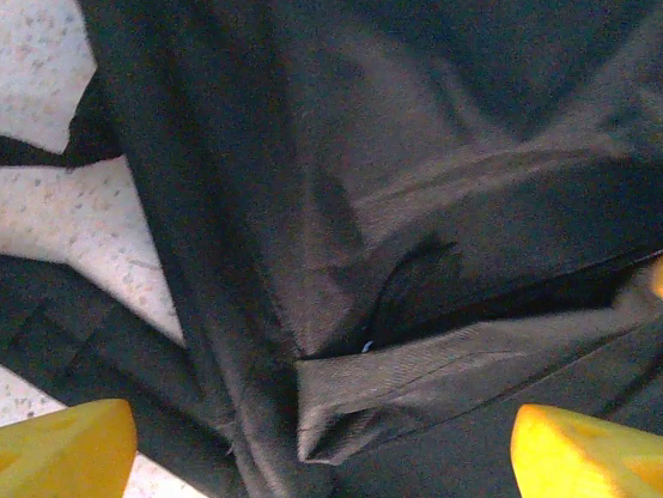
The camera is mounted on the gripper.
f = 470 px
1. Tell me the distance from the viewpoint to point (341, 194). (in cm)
15.2 centimetres
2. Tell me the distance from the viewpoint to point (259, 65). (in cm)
15.5 centimetres
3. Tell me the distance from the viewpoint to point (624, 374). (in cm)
20.7 centimetres
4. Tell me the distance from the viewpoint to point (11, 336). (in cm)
17.5 centimetres
